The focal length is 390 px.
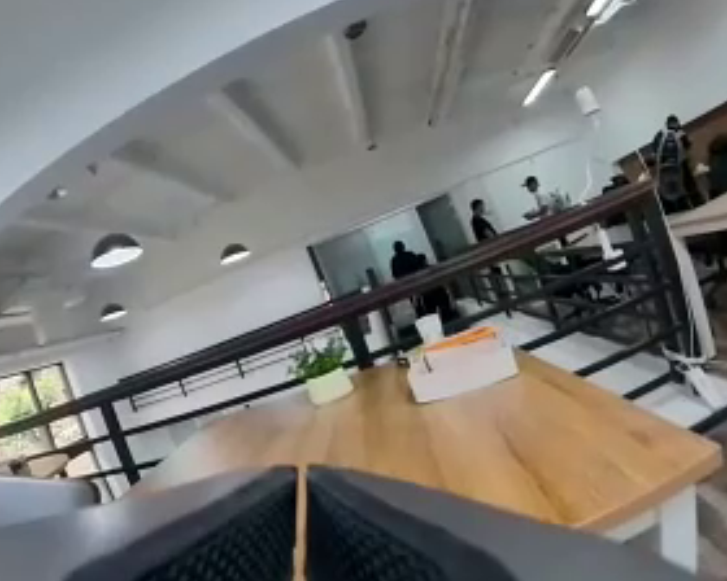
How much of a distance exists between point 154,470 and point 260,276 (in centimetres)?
720.1

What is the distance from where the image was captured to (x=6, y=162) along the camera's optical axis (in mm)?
1592

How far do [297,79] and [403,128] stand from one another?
323.4cm

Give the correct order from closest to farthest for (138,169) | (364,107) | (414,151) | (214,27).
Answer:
1. (214,27)
2. (138,169)
3. (364,107)
4. (414,151)

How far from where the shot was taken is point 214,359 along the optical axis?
61.67 inches

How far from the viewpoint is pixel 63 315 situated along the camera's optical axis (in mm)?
5530

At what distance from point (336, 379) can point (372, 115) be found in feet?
20.215

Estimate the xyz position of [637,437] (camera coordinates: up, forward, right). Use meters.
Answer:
(-0.177, 0.428, 0.336)

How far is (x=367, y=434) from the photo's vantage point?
0.781 m

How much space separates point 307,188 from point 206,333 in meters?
3.731

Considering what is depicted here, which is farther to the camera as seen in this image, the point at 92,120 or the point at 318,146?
the point at 318,146

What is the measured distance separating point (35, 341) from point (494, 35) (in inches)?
324.04

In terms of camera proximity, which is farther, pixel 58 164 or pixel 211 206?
pixel 211 206

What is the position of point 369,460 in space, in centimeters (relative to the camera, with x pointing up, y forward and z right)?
(-29.4, 65.5, 1.7)

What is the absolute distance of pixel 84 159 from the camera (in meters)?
1.675

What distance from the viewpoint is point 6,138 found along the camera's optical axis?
1589 millimetres

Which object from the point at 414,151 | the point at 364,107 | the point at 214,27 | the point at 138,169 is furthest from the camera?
the point at 414,151

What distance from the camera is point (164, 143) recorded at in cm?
473.1

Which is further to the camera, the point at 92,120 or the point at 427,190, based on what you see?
the point at 427,190

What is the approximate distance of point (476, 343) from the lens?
2.631ft

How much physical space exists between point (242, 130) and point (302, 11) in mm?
4066

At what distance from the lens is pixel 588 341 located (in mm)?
2734

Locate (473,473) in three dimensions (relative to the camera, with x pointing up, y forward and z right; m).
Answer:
(-0.246, 0.508, 0.153)
